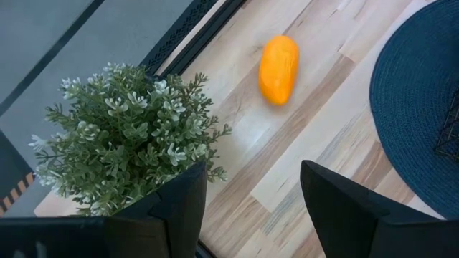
Considering only the bushy potted plant and the orange pepper at (280, 63), is the bushy potted plant in the background or the foreground?
the foreground
Moving your eyes upward from the bottom of the picture, which do you hit first: the orange pepper at (280, 63) or the bushy potted plant?
the bushy potted plant
The bushy potted plant lands on which side, left or right, if the image is flipped side-to-side?
right
If the orange pepper at (280, 63) and the bushy potted plant were both pushed leftward across the camera's view, which of the bushy potted plant or the orange pepper at (280, 63) would be in the lead?
the bushy potted plant
With +z pointing forward from the camera, does the bushy potted plant have the lesser z coordinate compared with the orange pepper at (280, 63)?
yes
